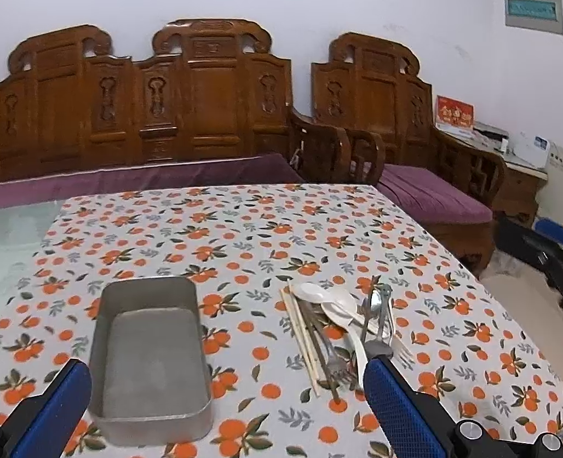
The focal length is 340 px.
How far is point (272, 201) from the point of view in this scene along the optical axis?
797 mm

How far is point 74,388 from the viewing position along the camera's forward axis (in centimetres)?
8.5

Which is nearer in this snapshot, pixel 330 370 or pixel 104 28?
pixel 330 370

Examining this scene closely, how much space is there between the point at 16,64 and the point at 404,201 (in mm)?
1751

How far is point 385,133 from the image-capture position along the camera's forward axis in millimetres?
1633

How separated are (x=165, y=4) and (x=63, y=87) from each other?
0.590 meters

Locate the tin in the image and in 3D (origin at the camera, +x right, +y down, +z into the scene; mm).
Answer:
(151, 359), at (-150, 153, 354)

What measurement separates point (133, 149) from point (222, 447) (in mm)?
1327

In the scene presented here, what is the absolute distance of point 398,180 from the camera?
1.359 meters

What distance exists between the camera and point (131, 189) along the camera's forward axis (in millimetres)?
1089

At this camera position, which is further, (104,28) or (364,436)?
(104,28)

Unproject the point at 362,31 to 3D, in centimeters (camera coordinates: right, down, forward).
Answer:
(44.2, -99.8, 146.5)

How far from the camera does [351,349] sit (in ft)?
1.347

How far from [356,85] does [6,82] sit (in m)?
1.677

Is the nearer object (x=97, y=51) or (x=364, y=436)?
(x=364, y=436)

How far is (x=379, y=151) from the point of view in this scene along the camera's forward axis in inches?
40.40

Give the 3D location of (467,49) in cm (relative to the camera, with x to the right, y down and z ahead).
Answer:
(116.0, -109.8, 160.1)

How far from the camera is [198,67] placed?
1.332 m
